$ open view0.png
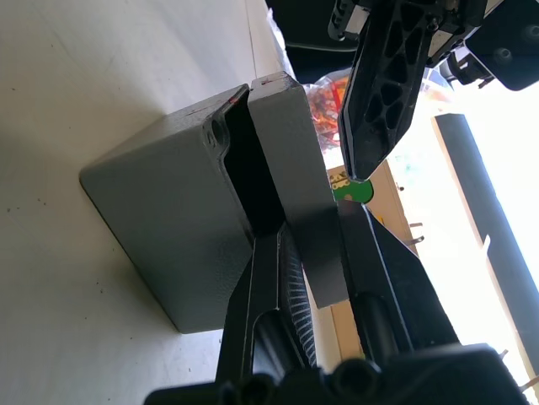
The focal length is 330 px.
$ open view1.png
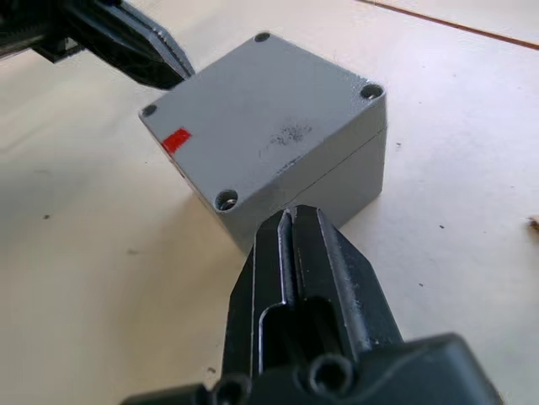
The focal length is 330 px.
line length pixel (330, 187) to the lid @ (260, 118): 3.6 centimeters.
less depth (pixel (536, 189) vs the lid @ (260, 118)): The lid @ (260, 118).
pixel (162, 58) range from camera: 16.0 centimeters.
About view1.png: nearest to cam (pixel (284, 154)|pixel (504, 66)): Pixel (284, 154).
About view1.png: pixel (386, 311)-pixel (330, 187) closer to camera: Pixel (386, 311).
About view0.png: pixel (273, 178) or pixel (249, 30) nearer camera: Pixel (273, 178).
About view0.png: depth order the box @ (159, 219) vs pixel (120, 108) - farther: Pixel (120, 108).
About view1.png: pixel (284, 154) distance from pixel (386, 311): 5.6 centimeters.
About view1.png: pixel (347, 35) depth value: 22.2 centimeters.
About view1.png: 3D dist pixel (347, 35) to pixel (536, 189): 14.8 centimeters.
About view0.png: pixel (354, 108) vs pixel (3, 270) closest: Pixel (3, 270).
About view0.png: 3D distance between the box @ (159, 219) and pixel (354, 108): 8.2 centimeters.
